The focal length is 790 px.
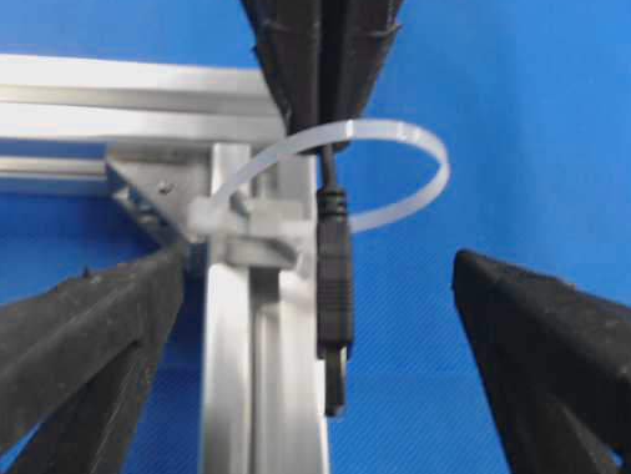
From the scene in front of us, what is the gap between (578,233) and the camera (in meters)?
0.25

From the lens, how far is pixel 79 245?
0.734 ft

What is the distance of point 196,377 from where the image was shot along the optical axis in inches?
8.20

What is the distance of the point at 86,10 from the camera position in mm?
270

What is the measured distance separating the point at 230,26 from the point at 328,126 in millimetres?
122

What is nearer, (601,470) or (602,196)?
(601,470)

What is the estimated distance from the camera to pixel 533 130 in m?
0.27

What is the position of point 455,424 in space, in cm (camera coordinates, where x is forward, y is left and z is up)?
(21.1, -3.7, -5.0)

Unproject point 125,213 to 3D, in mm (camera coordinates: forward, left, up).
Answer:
(230, 55, 7)

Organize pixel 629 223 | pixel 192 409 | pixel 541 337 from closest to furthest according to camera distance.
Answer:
pixel 541 337 < pixel 192 409 < pixel 629 223

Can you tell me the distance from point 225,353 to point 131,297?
0.07 metres

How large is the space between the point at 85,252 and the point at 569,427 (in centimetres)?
14.8

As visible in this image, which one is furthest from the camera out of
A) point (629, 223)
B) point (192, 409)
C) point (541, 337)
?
point (629, 223)

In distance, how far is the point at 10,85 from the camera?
0.736ft

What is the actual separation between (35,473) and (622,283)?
188mm

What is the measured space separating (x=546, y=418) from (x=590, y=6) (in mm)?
234

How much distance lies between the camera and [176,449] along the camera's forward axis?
0.646 feet

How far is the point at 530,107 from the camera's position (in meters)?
0.28

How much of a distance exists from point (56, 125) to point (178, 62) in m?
0.06

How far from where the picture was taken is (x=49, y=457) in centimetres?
11.5

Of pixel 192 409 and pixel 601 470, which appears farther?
pixel 192 409

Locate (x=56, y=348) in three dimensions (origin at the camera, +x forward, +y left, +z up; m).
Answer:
(0.096, 0.031, -0.014)

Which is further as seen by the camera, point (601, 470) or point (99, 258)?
point (99, 258)
